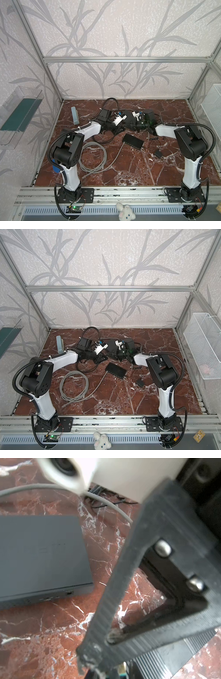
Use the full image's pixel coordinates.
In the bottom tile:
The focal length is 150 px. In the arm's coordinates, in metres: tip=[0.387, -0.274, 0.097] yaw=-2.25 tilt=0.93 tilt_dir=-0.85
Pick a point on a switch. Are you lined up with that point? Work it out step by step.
Switch: pixel (0, 557)
Going straight down, the gripper lands at: (95, 667)
Error right in the image ≈ -0.112 m
Error up in the image ≈ 0.101 m
Image right, in the arm's axes = (cos(yaw), sin(yaw)) = (cos(-2.25), sin(-2.25)) = (-0.628, -0.778)
Image up, in the arm's axes = (-sin(yaw), cos(yaw)) = (0.778, -0.628)
Move = error right × image right + error up × image up = -0.112 × (-0.628, -0.778) + 0.101 × (0.778, -0.628) = (0.149, 0.024) m
Target = tip + move = (0.387, -0.274) + (0.149, 0.024) = (0.536, -0.250) m
Length of the move = √(0.149² + 0.024²) = 0.151 m
Lined up (within 0.02 m)? 0.151 ≥ 0.02, so no
